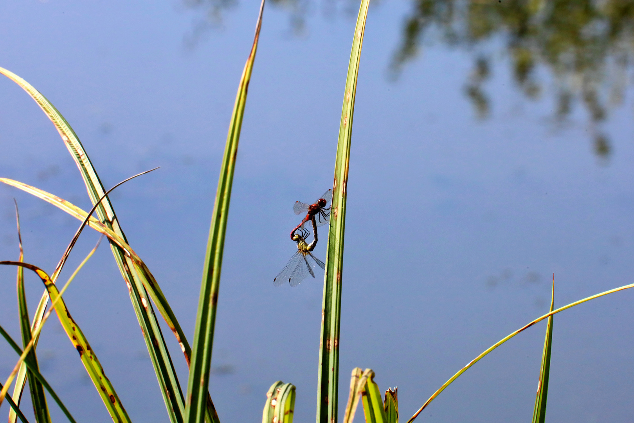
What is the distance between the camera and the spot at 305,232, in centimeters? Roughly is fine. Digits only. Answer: 32
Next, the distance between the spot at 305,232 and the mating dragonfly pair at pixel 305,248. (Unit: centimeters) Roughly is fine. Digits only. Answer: 1
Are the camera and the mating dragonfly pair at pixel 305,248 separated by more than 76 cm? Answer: Nope.
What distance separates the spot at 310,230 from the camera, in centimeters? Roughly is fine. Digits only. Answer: 33
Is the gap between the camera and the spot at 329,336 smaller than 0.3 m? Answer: Yep.
